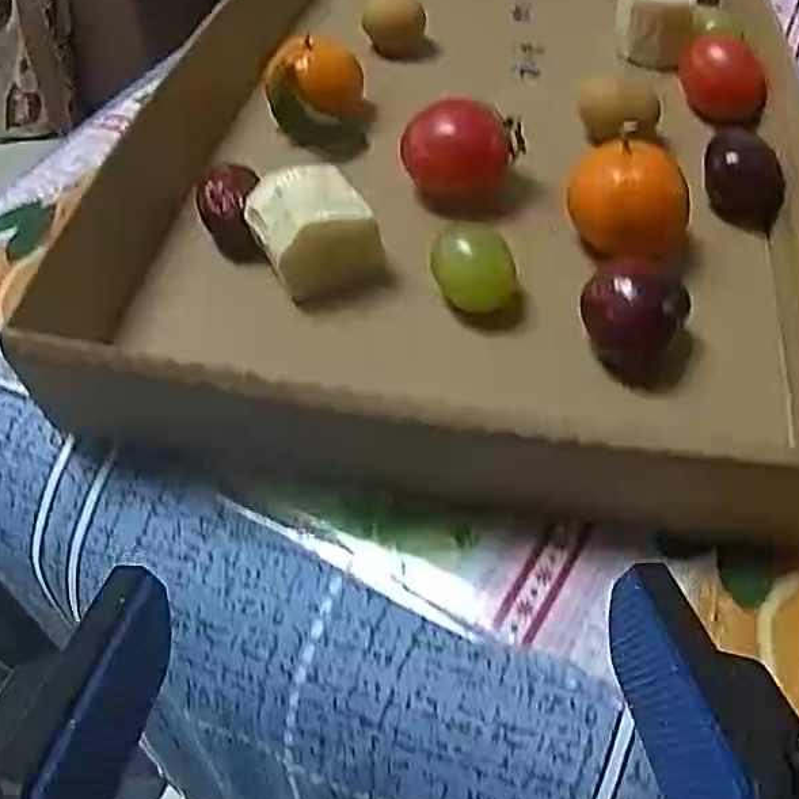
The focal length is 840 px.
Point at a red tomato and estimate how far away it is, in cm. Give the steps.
Pixel: (457, 148)
Endpoints: (400, 156), (514, 156)
Size in pixels = 514 − 400 = 114 px
True size ≈ 3.4 cm
Distance from the camera = focal length × true size ÷ size in pixels = 840 × 3.4 ÷ 114 = 25.1 cm
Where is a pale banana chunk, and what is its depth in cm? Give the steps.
Pixel: (315, 229)
Endpoints: (283, 169), (349, 293)
Size in pixels = √((349 − 283)² + (293 − 169)²) = 140 px
True size ≈ 4.0 cm
Distance from the camera = focal length × true size ÷ size in pixels = 840 × 4.0 ÷ 140 = 24.0 cm
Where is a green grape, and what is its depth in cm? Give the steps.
Pixel: (472, 266)
Endpoints: (452, 224), (495, 312)
Size in pixels = √((495 − 452)² + (312 − 224)²) = 98 px
True size ≈ 2.7 cm
Distance from the camera = focal length × true size ÷ size in pixels = 840 × 2.7 ÷ 98 = 23.1 cm
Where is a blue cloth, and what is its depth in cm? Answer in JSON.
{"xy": [362, 733], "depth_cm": 17.1}
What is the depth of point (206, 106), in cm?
28.3
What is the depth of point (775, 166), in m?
0.247
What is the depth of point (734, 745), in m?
0.075
